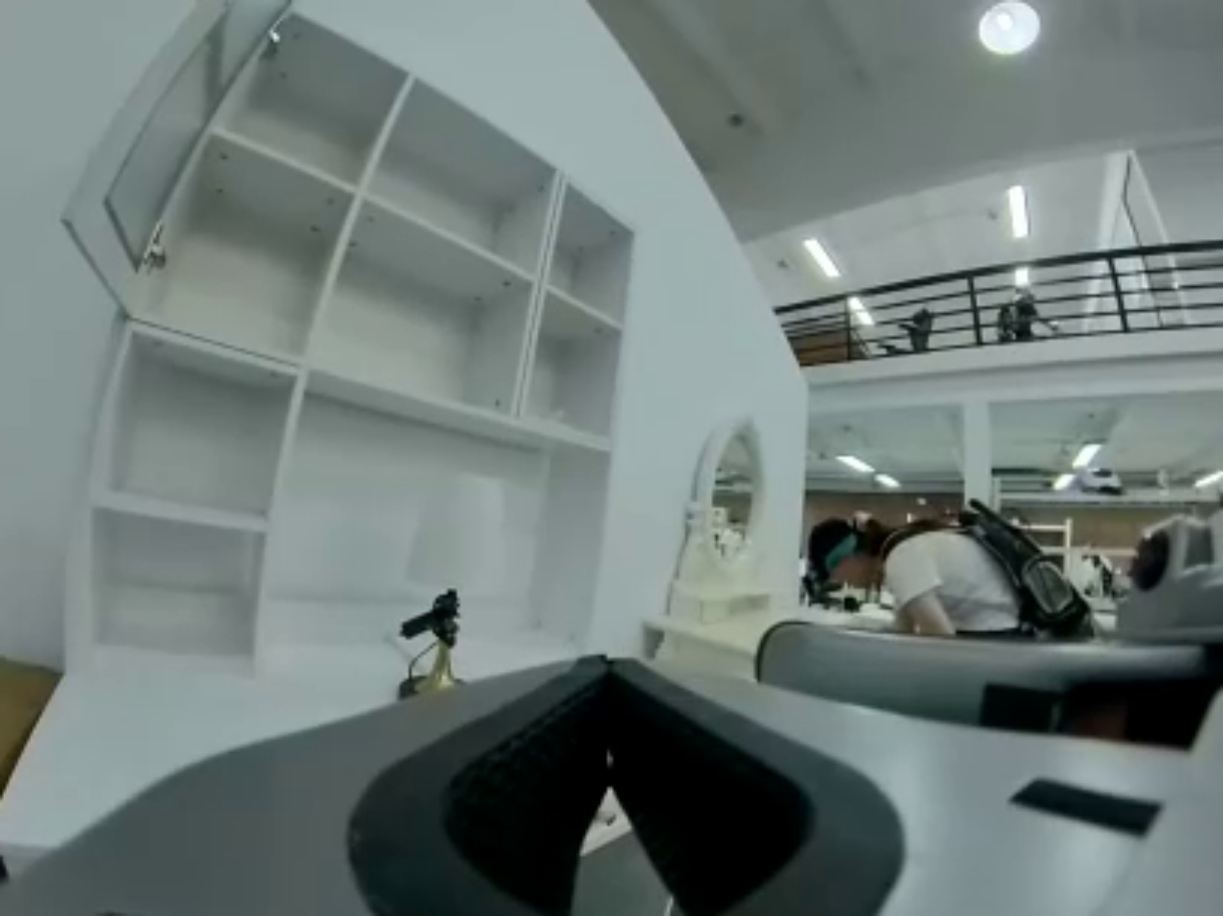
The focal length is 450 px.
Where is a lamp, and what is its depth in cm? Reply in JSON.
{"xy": [458, 542], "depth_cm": 67.2}
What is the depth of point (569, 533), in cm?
119.4
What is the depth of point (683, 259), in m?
1.86
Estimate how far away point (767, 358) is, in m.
2.38
